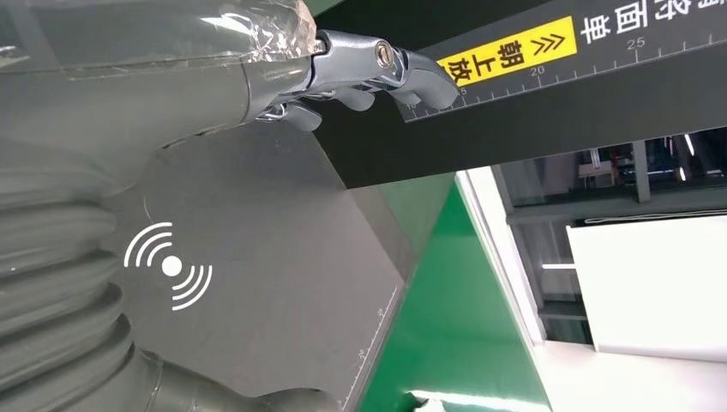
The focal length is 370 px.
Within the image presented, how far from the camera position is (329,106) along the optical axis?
12.00 inches
